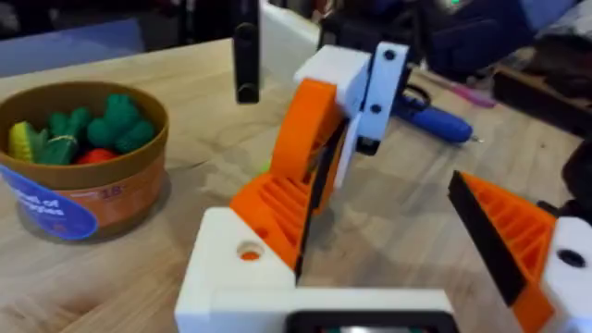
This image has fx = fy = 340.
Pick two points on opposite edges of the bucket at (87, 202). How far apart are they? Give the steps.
Actual size ≈ 15.6 cm
Edges: (84, 81), (84, 239)
Apparent size = 239 − 81 = 158 px
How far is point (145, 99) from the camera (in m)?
0.344
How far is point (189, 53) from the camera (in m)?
0.684
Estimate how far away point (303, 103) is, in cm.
16.8
